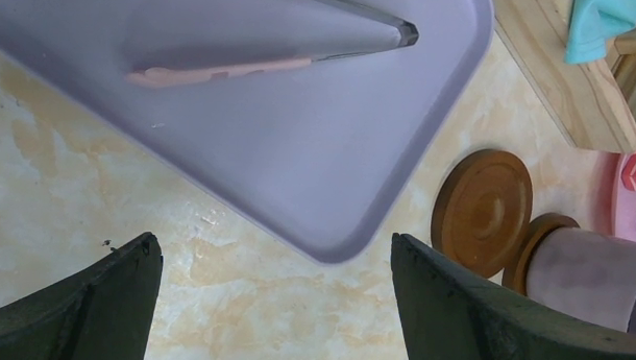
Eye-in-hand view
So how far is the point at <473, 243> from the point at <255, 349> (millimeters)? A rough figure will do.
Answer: Approx. 196 mm.
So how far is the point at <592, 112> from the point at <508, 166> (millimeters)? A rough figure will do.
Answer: Approx. 78 mm.
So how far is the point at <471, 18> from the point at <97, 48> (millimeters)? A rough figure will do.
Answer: Approx. 253 mm.
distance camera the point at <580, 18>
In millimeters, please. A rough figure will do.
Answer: Approx. 306 mm.
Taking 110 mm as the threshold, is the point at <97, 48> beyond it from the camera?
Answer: Yes.
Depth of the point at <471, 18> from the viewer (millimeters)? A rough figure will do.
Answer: Approx. 331 mm.
